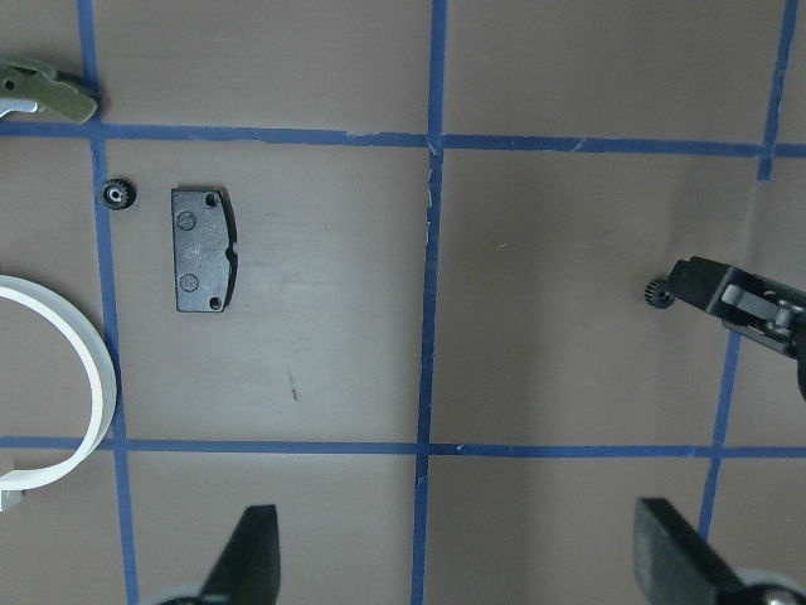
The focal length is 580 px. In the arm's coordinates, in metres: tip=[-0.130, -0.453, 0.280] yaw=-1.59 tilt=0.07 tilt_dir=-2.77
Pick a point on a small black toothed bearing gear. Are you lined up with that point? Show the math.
Small black toothed bearing gear: pixel (119, 194)
Spot straight below the gripper: (414, 312)
Gap right in the picture ≈ -0.210 m
Gap up in the picture ≈ 0.093 m
Picture right, in the arm's axes = (cos(yaw), sin(yaw)) = (cos(-1.59), sin(-1.59)) = (-0.019, -1.000)
Picture up, in the arm's axes = (-sin(yaw), cos(yaw)) = (1.000, -0.019)
Move = gap right × picture right + gap up × picture up = -0.210 × (-0.019, -1.000) + 0.093 × (1.000, -0.019) = (0.097, 0.208) m
Target = tip + move = (-0.130, -0.453) + (0.097, 0.208) = (-0.033, -0.245) m
Distance to move = √(0.097² + 0.208²) = 0.230 m
Lined up (within 0.02 m)? 0.230 ≥ 0.02, so no
